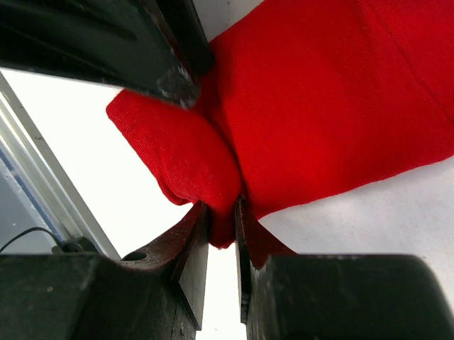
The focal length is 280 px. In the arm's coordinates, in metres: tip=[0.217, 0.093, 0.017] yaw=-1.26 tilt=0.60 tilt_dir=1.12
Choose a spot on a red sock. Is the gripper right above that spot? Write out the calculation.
Red sock: pixel (327, 100)
Going straight down, the gripper lands at: (233, 192)
Error right in the image ≈ 0.045 m
Error up in the image ≈ 0.058 m
Image right, in the arm's axes = (cos(yaw), sin(yaw)) = (cos(-1.26), sin(-1.26)) = (0.306, -0.952)
Image up, in the arm's axes = (-sin(yaw), cos(yaw)) = (0.952, 0.306)
Move = error right * image right + error up * image up = 0.045 * (0.306, -0.952) + 0.058 * (0.952, 0.306) = (0.069, -0.025) m
New position = tip + move = (0.217, 0.093) + (0.069, -0.025) = (0.286, 0.068) m
Distance to move = sqrt(0.069^2 + (-0.025)^2) = 0.073 m
Lined up (within 0.02 m)? 0.073 >= 0.02, so no
